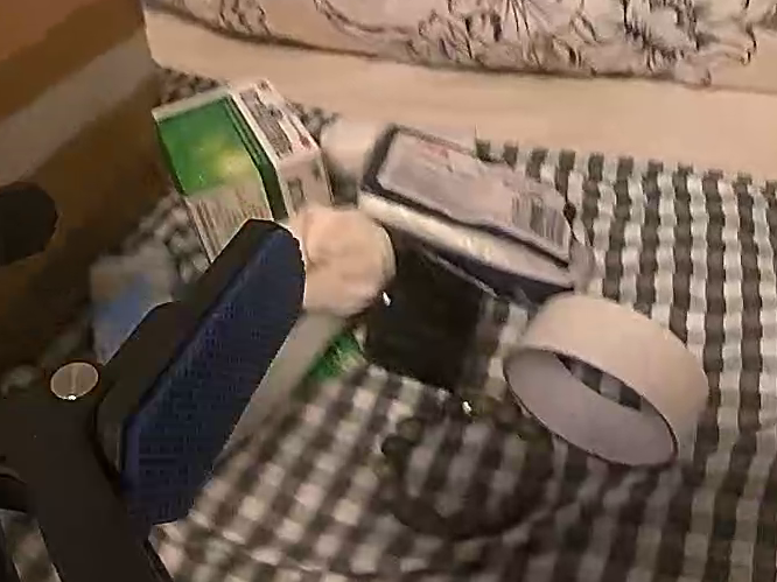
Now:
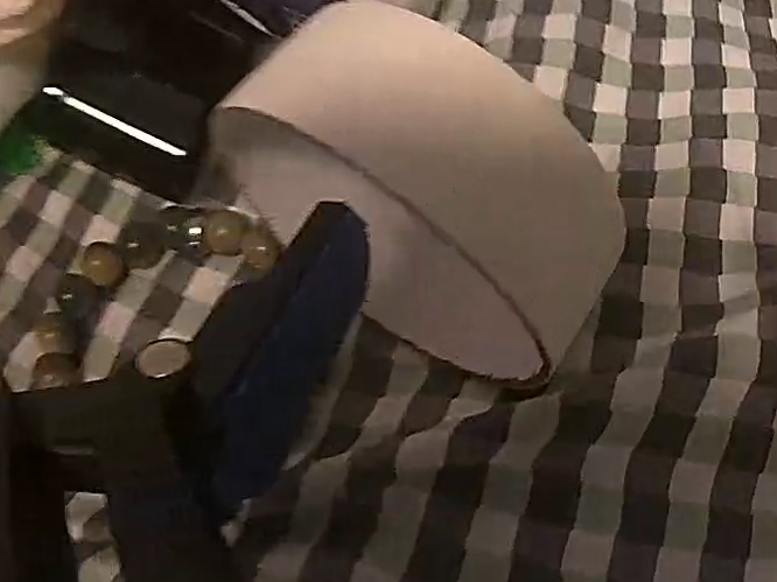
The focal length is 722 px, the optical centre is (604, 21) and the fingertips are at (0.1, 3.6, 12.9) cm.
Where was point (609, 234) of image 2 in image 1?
[701, 392]
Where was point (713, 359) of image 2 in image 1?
[754, 448]
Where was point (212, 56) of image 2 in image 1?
[462, 310]
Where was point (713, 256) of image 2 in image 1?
[755, 401]
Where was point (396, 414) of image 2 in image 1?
[595, 486]
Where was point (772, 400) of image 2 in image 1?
out of view
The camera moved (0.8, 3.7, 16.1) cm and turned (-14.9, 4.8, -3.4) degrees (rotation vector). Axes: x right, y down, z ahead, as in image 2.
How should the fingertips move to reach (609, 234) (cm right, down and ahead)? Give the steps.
Same point in image 1: (701, 392)
Lens distortion: too large to triangulate
Estimated depth ≈ 12.5 cm
Right of the camera = (x − centre x) × depth ÷ focal length = (609 − 604) × 12.5 ÷ 722 = 0.1 cm
Down from the camera = (y − centre y) × depth ÷ focal length = (234 − 21) × 12.5 ÷ 722 = 3.7 cm
From the fingertips = (right, down, depth) − fingertips = (0.1, 3.7, 12.5) − (0.1, 3.6, 12.9) = (0.0, 0.1, -0.4) cm
Between the fingers? yes
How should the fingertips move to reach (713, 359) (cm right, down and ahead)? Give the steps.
Same point in image 1: (754, 448)
Lens distortion: too large to triangulate
Estimated depth ≈ 13.6 cm
Right of the camera ≈ 2.2 cm
Down from the camera ≈ 7.0 cm
From the fingertips = (right, down, depth) − fingertips = (2.2, 7.0, 13.6) − (0.1, 3.6, 12.9) = (2.1, 3.4, 0.7) cm
Between the fingers? no
